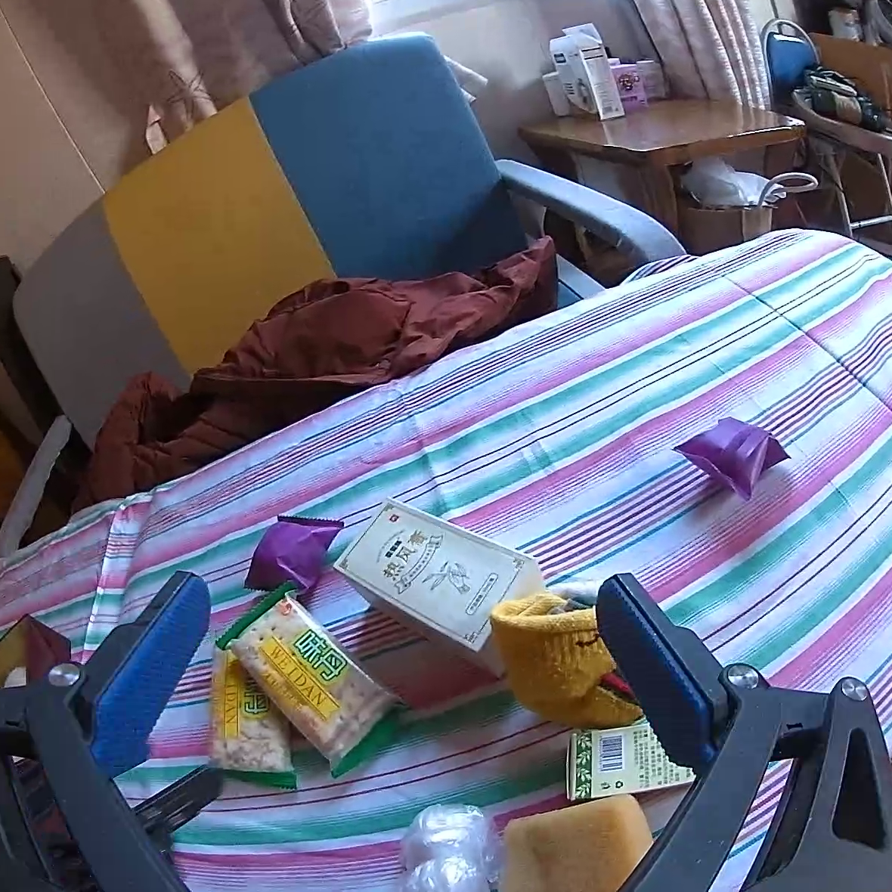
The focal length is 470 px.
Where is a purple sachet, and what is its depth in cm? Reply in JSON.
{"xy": [292, 551], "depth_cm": 29.1}
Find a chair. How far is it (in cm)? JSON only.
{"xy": [329, 196], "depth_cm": 77.4}
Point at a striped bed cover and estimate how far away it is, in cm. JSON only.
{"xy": [707, 401], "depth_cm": 27.4}
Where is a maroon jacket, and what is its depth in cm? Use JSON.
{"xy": [314, 356], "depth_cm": 50.7}
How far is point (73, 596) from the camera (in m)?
0.390
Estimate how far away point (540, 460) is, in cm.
30.0
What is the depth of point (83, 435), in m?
0.967
